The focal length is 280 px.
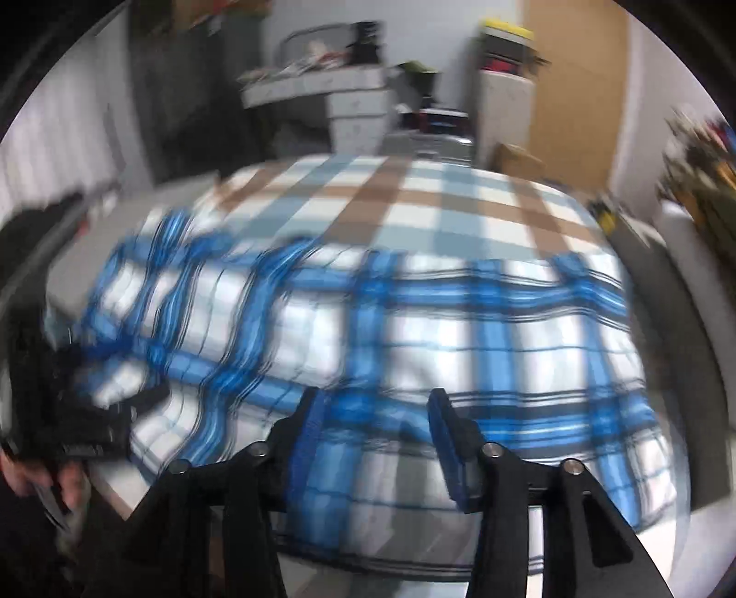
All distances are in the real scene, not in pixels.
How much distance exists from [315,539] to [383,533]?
0.04 m

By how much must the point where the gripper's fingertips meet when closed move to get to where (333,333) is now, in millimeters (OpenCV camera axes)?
(-29, -23, 63)

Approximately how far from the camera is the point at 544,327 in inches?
7.09

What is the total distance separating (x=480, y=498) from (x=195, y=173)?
258.6 cm

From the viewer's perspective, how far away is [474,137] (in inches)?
52.00

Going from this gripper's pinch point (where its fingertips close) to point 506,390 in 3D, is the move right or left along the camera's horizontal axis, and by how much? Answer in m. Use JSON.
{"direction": "right", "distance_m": 0.081}

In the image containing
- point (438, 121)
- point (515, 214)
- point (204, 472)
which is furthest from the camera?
point (438, 121)

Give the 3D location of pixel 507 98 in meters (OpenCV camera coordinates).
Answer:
(0.728, -1.186, 1.093)

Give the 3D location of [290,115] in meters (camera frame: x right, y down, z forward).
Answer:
(-0.576, -1.366, 1.539)

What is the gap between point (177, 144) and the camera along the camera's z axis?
1.55m

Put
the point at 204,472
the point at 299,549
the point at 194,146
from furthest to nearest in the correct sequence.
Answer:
1. the point at 194,146
2. the point at 299,549
3. the point at 204,472

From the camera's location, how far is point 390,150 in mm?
1347

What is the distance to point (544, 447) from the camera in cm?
13.5

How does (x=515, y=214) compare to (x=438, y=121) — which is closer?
(x=515, y=214)

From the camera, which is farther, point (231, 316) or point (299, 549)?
point (231, 316)

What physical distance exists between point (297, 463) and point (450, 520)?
0.351 feet

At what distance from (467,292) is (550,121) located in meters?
2.14

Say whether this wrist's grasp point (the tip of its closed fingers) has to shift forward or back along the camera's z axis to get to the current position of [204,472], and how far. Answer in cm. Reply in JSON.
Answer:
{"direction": "back", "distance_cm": 6.3}

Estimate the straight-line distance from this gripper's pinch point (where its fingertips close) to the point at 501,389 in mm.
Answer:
84

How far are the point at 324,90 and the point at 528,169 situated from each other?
123.6 centimetres

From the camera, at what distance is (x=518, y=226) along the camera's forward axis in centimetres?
34.4

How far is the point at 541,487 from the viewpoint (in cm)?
6.2

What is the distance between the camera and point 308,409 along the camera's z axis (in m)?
0.10

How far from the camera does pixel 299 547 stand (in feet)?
0.36

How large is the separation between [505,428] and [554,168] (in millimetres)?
2273

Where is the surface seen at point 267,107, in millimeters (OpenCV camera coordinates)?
(-739, -1426, 1466)

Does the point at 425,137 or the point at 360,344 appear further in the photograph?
the point at 425,137
